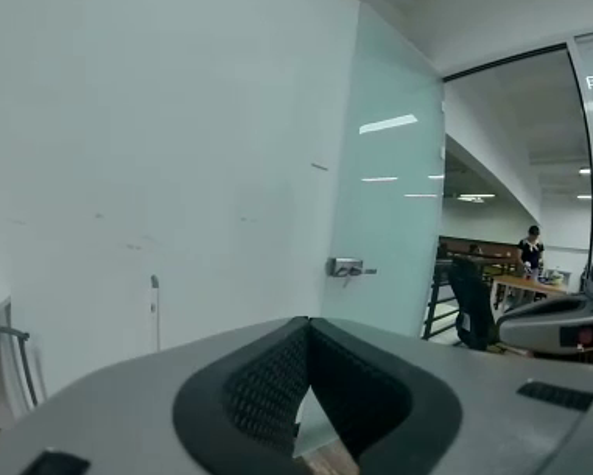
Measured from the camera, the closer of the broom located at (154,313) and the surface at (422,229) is the broom located at (154,313).
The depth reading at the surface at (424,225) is 1314 millimetres.
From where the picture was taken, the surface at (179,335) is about 807 millimetres away.
